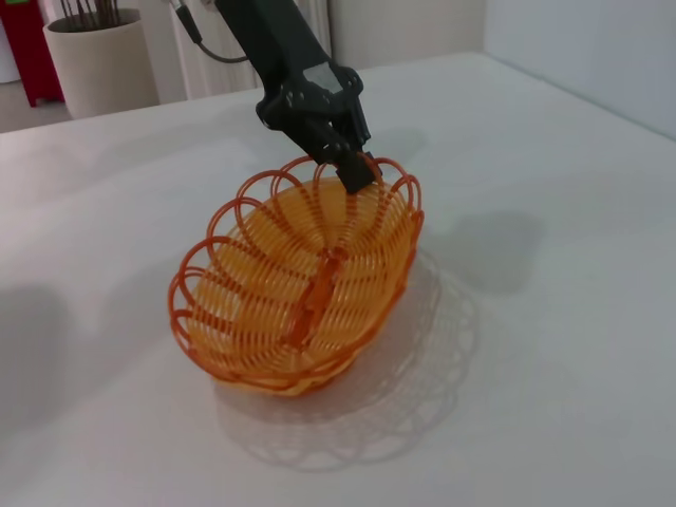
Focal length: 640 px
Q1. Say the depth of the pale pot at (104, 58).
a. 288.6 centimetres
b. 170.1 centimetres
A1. b. 170.1 centimetres

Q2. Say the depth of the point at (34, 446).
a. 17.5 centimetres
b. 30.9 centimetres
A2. b. 30.9 centimetres

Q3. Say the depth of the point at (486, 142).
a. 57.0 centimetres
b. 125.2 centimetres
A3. a. 57.0 centimetres

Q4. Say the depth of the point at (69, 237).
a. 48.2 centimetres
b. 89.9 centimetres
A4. a. 48.2 centimetres

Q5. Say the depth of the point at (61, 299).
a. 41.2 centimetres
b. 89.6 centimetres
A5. a. 41.2 centimetres

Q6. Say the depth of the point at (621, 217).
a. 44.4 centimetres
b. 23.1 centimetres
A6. a. 44.4 centimetres

